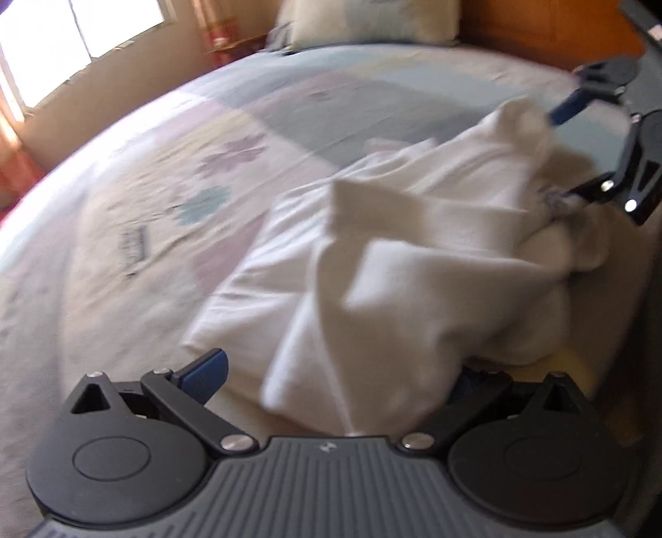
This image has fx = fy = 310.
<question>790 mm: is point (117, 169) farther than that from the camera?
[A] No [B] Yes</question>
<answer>[A]</answer>
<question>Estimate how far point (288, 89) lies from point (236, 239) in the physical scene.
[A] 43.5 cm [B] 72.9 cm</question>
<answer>[A]</answer>
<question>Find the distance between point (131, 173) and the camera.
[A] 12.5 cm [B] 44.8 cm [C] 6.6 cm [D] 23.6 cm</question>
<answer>[B]</answer>
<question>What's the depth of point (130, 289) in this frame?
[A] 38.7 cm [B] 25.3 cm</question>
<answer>[B]</answer>
